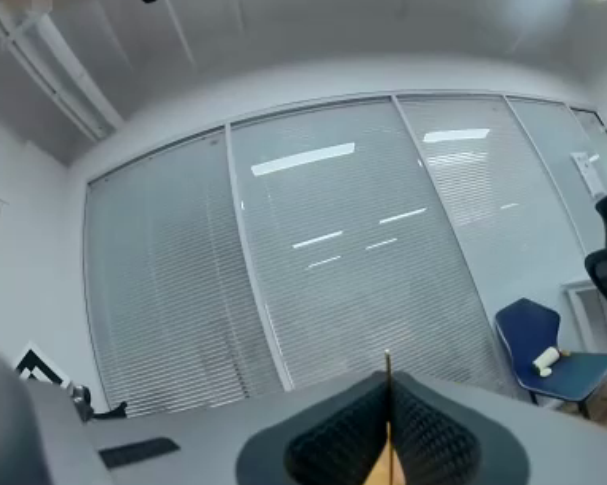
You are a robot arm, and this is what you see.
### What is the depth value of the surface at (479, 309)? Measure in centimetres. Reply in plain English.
The surface at (479, 309) lies at roughly 102.0 centimetres from the camera.

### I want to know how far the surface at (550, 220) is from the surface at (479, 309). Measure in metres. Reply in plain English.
The 3D distance between the surface at (550, 220) and the surface at (479, 309) comes to 0.950 metres.

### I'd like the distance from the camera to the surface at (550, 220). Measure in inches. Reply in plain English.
The depth of the surface at (550, 220) is 43.0 inches.

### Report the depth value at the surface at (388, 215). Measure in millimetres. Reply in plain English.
From the lens, the surface at (388, 215) is about 1237 millimetres away.

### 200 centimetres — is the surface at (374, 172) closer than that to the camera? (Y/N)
Y.

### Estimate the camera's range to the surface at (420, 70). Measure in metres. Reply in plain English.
From the lens, the surface at (420, 70) is about 1.552 metres away.

